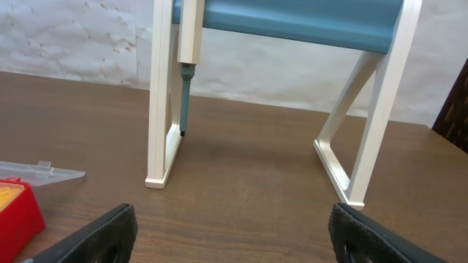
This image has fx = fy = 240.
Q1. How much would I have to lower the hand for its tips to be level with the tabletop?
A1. 17.2 cm

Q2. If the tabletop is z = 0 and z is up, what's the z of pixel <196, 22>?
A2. 21.2 cm

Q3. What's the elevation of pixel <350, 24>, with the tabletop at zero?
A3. 22.9 cm

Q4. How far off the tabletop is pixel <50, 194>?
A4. 0.0 cm

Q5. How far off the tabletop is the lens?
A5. 24.9 cm

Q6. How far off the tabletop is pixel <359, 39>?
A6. 21.5 cm

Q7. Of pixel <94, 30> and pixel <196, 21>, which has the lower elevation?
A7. Pixel <94, 30>

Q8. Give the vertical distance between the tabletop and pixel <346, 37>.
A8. 21.5 cm

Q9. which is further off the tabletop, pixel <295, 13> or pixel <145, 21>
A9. Pixel <295, 13>

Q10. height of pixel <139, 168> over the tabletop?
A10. 0.0 cm

